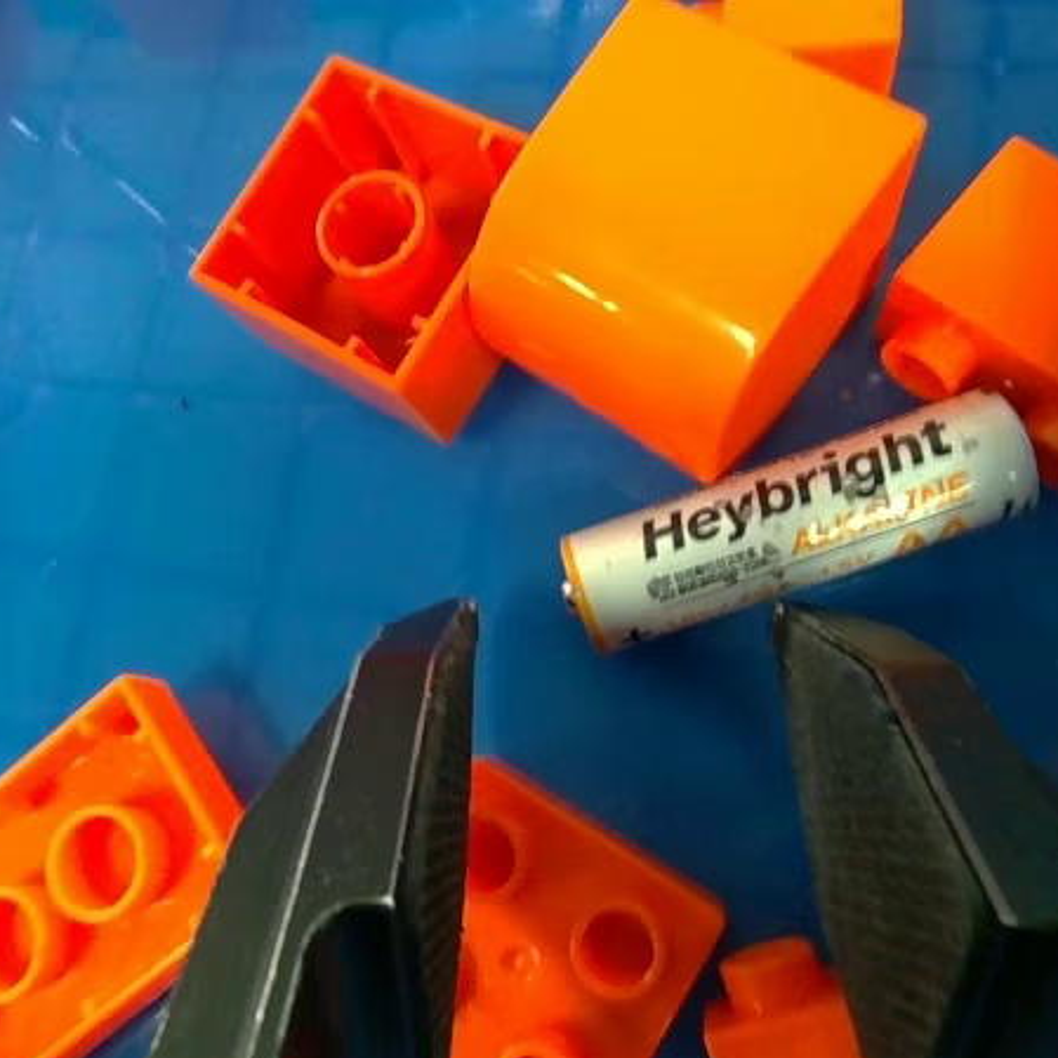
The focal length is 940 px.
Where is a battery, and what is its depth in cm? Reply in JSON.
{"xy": [802, 521], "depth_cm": 9.9}
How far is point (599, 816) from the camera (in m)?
0.11
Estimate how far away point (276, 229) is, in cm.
11.9
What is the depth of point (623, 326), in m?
0.09
